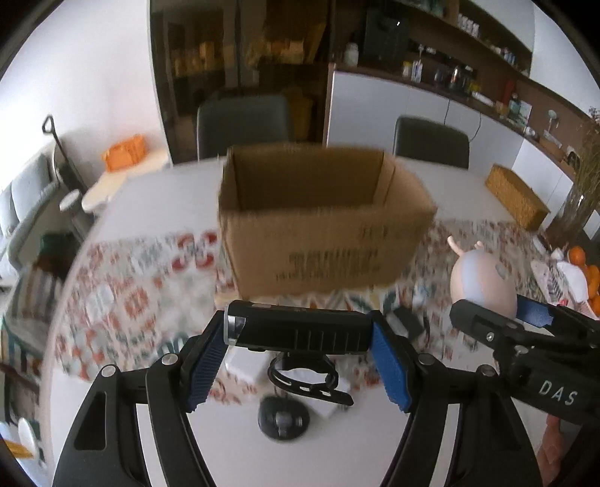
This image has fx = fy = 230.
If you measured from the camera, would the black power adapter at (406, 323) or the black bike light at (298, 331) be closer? black bike light
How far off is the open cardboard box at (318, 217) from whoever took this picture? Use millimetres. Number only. 211
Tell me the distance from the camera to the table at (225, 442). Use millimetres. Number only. 186
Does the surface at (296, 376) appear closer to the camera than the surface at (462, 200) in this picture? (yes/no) Yes
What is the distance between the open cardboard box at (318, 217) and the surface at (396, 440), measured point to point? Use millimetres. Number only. 275
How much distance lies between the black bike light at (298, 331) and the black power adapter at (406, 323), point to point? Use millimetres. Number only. 214
